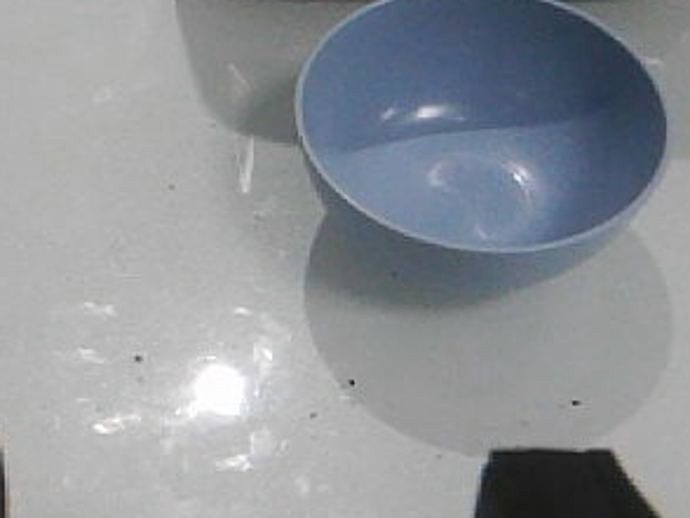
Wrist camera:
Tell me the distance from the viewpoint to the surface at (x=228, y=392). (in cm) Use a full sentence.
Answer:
The depth at the surface at (x=228, y=392) is 41 cm.
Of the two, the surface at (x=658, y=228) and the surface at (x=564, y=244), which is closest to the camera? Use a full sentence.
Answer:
In the comparison between the surface at (x=658, y=228) and the surface at (x=564, y=244), the closer to the camera is the surface at (x=564, y=244).
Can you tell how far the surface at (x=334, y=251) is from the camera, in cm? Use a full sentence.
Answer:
The surface at (x=334, y=251) lies at roughly 45 cm from the camera.
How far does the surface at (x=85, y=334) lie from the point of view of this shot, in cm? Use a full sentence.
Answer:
The distance from the camera to the surface at (x=85, y=334) comes out to 42 cm.
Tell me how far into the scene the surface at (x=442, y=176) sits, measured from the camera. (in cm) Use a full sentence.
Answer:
The camera sees the surface at (x=442, y=176) at a depth of 47 cm.
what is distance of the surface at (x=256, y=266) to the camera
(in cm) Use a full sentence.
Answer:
The range from the camera to the surface at (x=256, y=266) is 45 cm.
